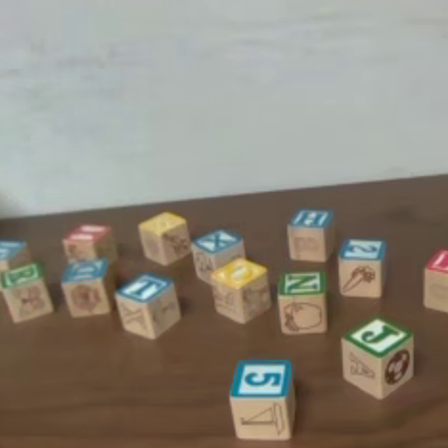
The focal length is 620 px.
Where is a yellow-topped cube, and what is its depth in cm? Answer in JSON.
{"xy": [163, 232], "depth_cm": 49.8}
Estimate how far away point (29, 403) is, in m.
0.381
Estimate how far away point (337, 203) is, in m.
0.576
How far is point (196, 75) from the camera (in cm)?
56.2
